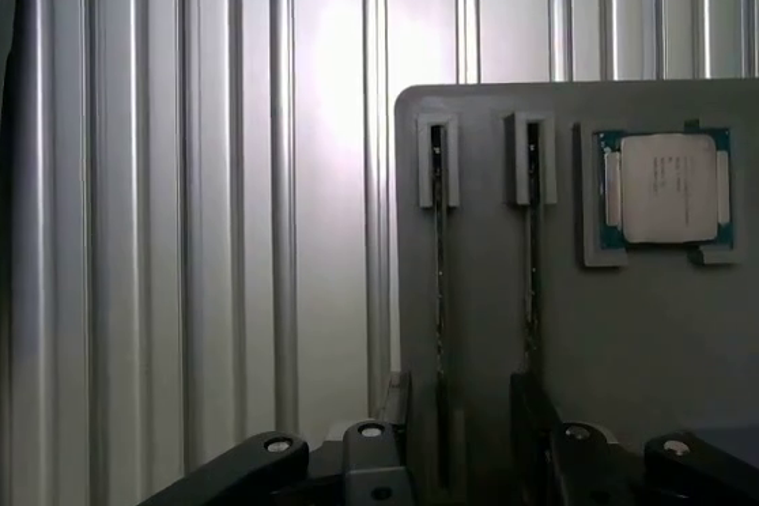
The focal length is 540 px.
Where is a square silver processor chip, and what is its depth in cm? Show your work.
Pixel: (668, 173)
Endpoints: (673, 133), (673, 242)
Apparent span = 242 - 133 = 109 px
True span ≈ 4.2 cm
Depth = focal length * true span / apparent span = 540 * 4.2 / 109 = 20.8 cm
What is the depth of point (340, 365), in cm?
22.6
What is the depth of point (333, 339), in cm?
22.6
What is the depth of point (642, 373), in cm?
22.0
